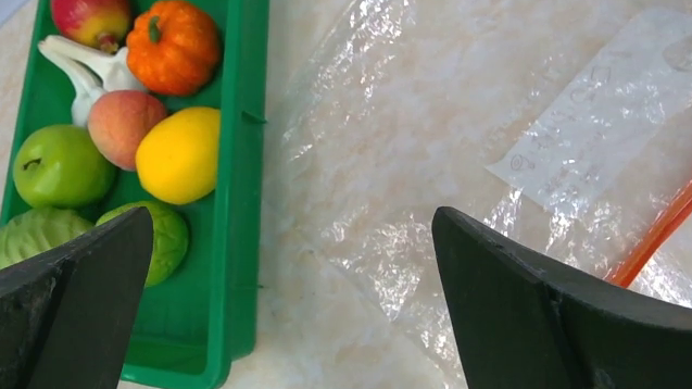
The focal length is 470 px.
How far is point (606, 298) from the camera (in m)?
0.08
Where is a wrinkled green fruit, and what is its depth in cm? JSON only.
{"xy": [43, 227], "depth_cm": 35.7}
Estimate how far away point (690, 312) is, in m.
0.07
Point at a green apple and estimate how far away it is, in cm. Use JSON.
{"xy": [62, 171], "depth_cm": 38.4}
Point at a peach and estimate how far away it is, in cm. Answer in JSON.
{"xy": [126, 113], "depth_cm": 37.6}
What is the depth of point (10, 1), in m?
0.61
